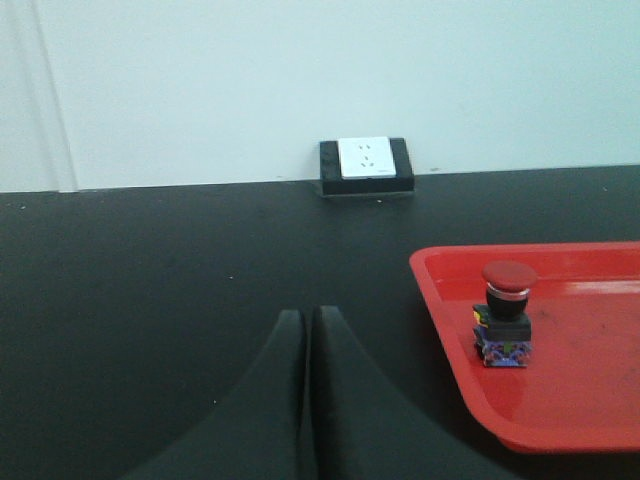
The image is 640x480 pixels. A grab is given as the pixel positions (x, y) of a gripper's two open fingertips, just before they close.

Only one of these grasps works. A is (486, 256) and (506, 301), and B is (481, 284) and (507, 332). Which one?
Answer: B

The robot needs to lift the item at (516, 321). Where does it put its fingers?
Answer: [[464, 288], [552, 329]]

